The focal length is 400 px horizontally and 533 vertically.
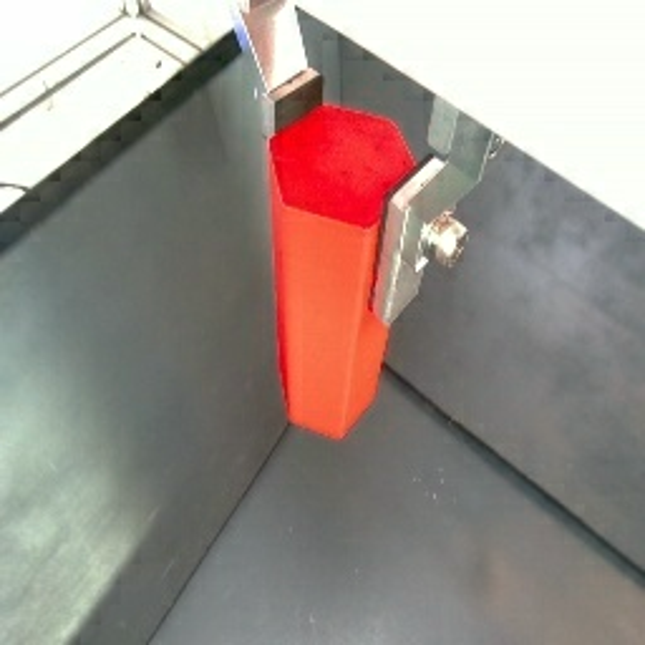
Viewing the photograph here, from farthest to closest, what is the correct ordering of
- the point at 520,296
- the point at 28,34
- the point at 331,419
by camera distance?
the point at 28,34 > the point at 520,296 > the point at 331,419

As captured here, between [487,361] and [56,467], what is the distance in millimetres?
331

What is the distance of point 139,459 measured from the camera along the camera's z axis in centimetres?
27.7

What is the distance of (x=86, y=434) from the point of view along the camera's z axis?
257 mm

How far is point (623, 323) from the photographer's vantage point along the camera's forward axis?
303 millimetres

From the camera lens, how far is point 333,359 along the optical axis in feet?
0.48

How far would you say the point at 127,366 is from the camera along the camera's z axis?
271mm

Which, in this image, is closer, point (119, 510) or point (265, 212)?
point (119, 510)

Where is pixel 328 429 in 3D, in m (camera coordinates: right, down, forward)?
(0.006, 0.035, 0.178)

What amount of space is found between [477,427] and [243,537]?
215 mm

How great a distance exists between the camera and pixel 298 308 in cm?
13.7

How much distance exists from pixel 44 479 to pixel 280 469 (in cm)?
17.5

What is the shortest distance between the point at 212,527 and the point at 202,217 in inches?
7.20

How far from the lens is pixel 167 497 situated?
29.0 cm

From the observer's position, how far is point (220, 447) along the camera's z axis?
1.034 ft

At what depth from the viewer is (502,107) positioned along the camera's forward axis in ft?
0.23

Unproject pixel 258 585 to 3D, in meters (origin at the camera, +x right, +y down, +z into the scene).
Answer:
(-0.044, 0.153, 0.308)

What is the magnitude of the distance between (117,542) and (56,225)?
0.535 ft

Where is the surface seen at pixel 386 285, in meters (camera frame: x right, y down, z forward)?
(0.021, -0.009, 0.116)

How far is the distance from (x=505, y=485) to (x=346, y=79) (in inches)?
12.84

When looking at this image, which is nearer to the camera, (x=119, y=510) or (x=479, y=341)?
(x=119, y=510)

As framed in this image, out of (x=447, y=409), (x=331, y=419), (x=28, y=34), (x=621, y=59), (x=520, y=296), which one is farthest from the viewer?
(x=28, y=34)

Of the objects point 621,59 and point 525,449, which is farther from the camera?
point 525,449
